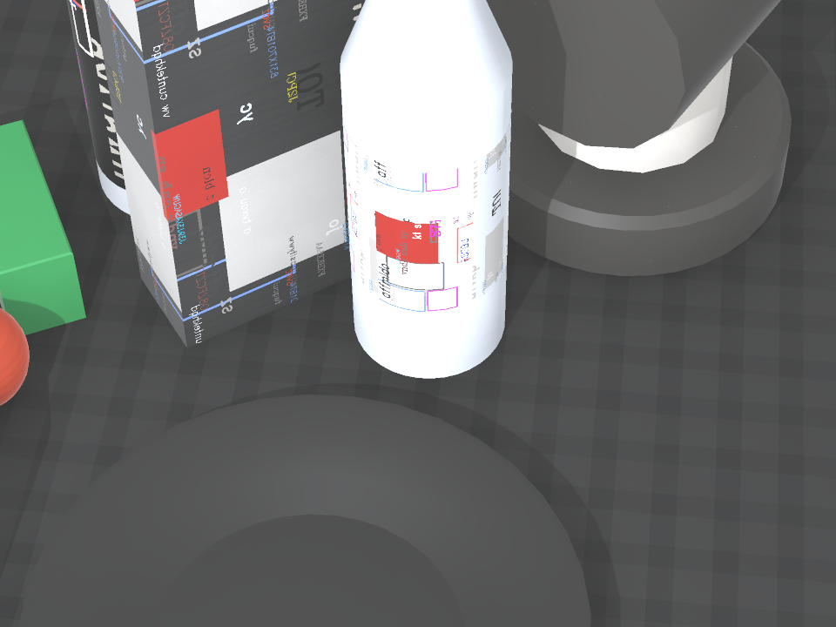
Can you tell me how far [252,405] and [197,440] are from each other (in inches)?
0.97

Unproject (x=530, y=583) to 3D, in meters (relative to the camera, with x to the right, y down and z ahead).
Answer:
(0.040, 0.095, 0.746)

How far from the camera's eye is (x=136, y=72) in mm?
732

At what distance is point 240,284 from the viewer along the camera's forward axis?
32.45 inches

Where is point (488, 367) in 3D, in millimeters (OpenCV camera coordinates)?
(28, 21, 827)

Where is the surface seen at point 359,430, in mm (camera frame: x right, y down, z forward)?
(-22, 43, 787)

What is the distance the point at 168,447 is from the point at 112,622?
0.071 meters

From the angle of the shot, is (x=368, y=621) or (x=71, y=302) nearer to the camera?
(x=368, y=621)

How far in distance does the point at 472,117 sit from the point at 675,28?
84 mm

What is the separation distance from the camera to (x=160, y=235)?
31.39 inches

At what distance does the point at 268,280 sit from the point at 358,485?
0.099 metres

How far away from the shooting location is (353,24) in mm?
758

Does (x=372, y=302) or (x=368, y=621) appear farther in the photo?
(x=372, y=302)

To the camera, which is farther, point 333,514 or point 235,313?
point 235,313

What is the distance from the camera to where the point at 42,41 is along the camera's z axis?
3.119ft

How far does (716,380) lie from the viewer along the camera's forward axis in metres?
0.821

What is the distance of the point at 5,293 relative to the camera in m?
0.818

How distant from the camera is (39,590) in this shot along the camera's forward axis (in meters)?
0.739

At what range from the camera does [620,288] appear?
2.796 feet

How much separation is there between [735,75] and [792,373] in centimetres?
13.5

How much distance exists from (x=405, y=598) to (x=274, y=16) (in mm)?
210
